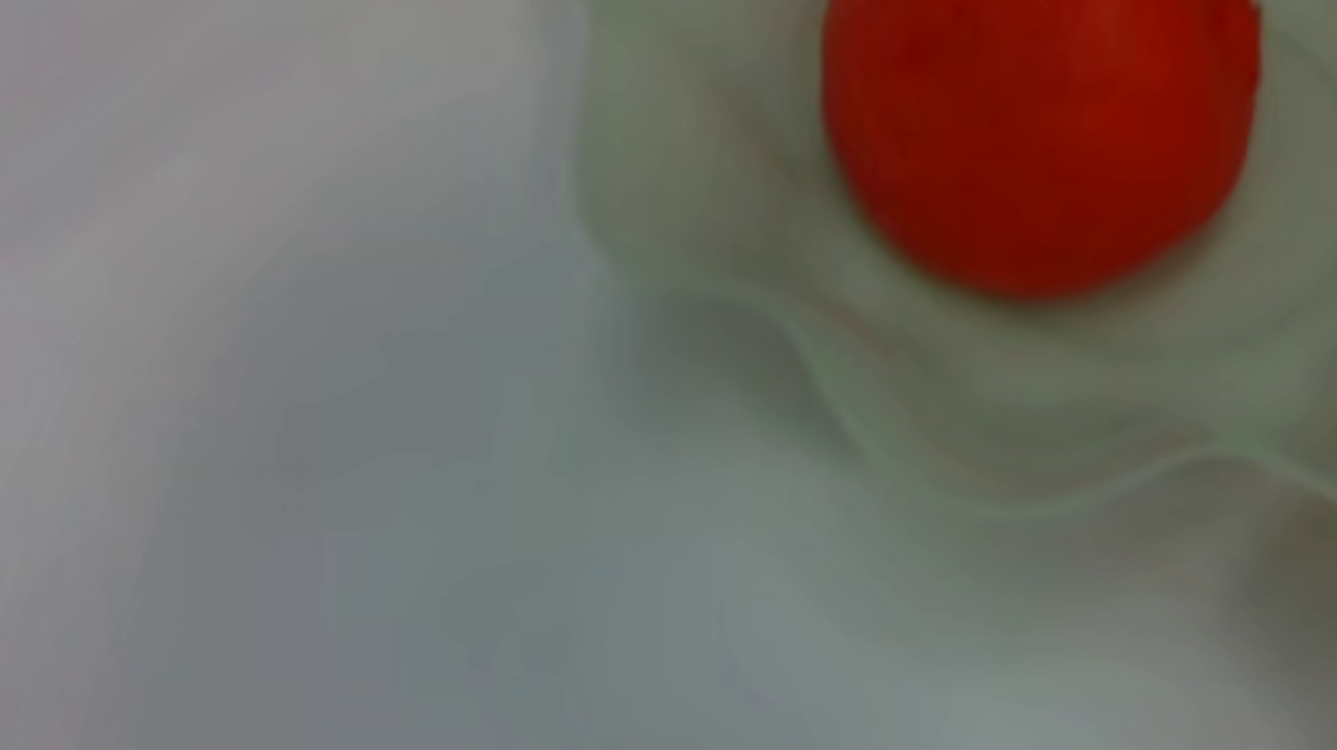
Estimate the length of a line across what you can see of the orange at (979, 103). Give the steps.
Actual size ≈ 8.0 cm
Endpoints: (821, 103), (1252, 103)
Apparent size = 1252 - 821 = 431 px
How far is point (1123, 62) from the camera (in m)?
0.241
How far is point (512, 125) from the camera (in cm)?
31.5
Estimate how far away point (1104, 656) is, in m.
0.257
